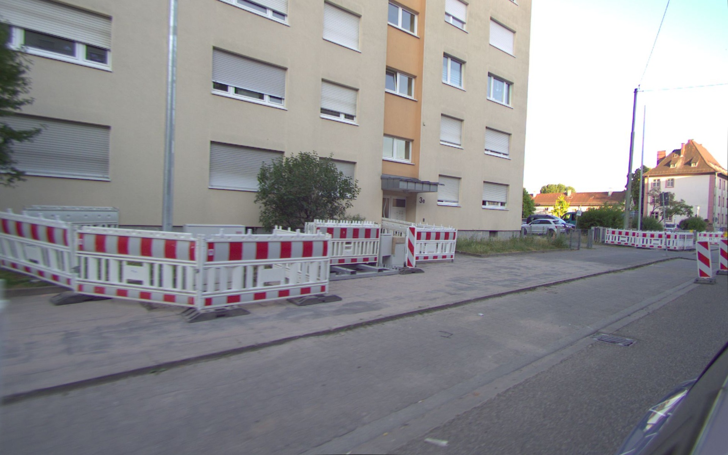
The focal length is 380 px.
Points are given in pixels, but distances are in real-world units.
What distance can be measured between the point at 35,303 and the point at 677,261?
69.1ft

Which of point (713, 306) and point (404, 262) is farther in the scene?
point (404, 262)

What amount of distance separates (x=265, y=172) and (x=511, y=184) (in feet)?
49.0

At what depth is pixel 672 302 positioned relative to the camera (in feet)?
24.8

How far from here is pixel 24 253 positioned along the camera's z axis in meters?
6.20

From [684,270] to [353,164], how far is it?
40.0 ft

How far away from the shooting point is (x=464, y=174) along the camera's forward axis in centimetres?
1860

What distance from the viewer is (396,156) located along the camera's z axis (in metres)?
18.1

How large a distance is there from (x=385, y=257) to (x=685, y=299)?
265 inches

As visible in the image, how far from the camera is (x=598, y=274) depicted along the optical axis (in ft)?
36.0

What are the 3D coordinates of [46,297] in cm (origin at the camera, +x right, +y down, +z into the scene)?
(-473, 108, 569)

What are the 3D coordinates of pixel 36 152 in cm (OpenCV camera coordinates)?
(-781, -165, 912)

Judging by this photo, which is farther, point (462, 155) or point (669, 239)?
point (669, 239)

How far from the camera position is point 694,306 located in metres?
7.20

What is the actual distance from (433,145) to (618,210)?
20.2 metres

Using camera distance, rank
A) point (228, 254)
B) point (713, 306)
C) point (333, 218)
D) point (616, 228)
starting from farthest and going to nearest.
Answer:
1. point (616, 228)
2. point (333, 218)
3. point (713, 306)
4. point (228, 254)

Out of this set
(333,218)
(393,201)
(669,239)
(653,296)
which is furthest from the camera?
(669,239)

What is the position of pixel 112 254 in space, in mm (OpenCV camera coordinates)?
(-3556, 442, 5434)

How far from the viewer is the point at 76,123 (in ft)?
31.3

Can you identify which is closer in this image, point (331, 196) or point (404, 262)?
point (404, 262)

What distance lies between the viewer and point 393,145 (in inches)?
642

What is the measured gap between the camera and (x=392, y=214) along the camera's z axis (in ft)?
55.0

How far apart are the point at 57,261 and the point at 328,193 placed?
686 centimetres
